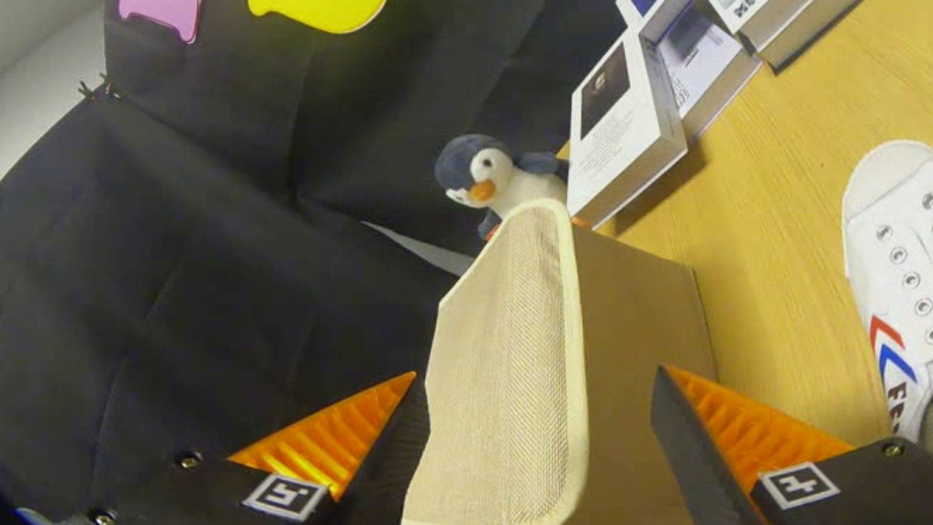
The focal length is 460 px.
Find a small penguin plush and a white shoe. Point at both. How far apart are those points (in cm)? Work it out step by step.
Small penguin plush: pixel (487, 178), depth ≈ 59.4 cm
White shoe: pixel (925, 262), depth ≈ 15.1 cm
Offset across the image ≈ 24.6 cm
Depth offset = 59.4 − 15.1 = 44.3 cm
Straight-line distance = √(offset across the image² + depth offset²) = √(24.6² + 44.3²) = 50.7 cm
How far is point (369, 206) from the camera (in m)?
1.176
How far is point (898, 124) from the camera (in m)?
0.244
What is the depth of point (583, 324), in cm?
25.5
